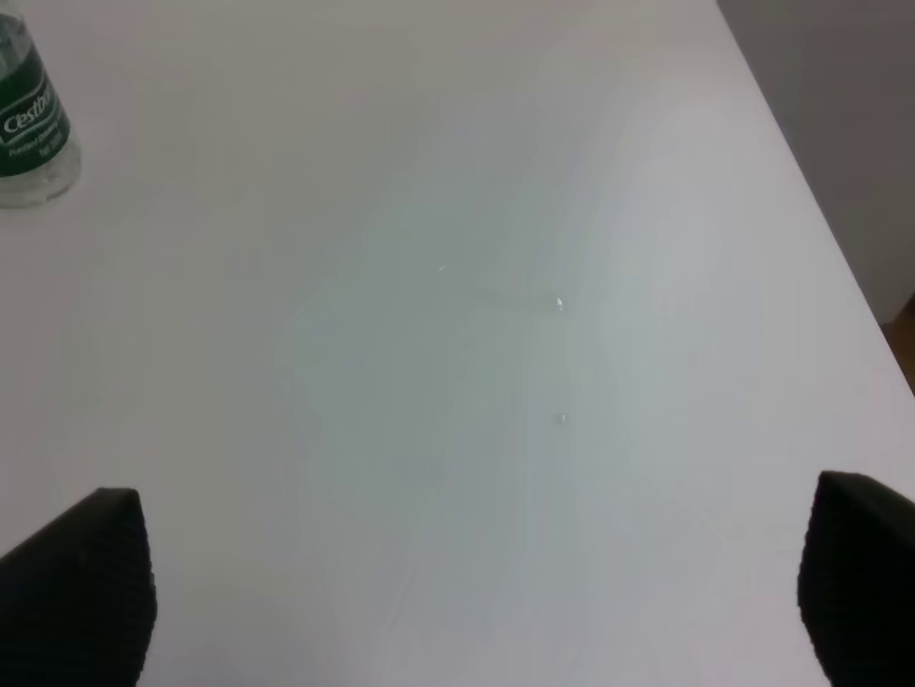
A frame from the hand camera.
Input: From the tips of the fingers, how far forward along the approach axis is the bottle located at 26,123? A rough figure will do.
Output: 11 inches
Input: How far left or right should I steer the arm to line up with the bottle located at 26,123? A rough figure will do.
Output: 7 inches to the left
Input: In the wrist-mounted camera's frame, is an up or a down shift needed to point at the bottle located at 26,123?
Output: Up
